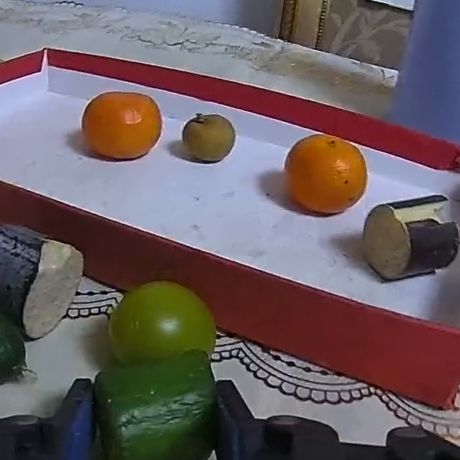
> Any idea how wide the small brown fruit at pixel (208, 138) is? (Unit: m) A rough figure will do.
About 0.03 m.
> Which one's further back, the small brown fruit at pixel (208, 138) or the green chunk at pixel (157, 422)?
The small brown fruit.
